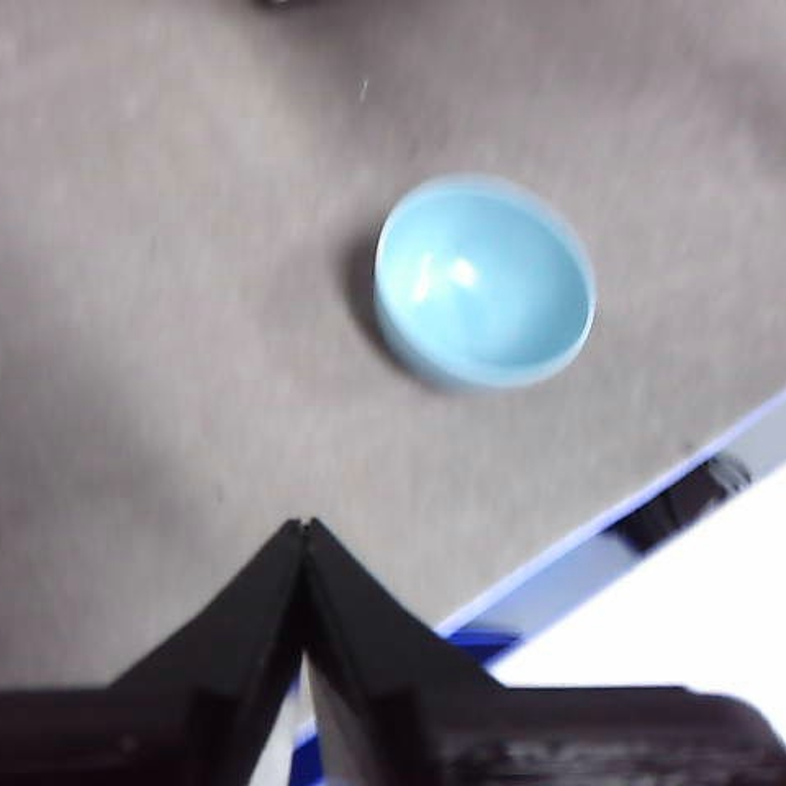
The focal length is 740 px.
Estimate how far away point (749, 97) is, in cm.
57.1
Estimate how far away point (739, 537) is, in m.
0.411
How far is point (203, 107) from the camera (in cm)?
47.7
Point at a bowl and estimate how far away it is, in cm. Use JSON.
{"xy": [483, 280], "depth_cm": 44.2}
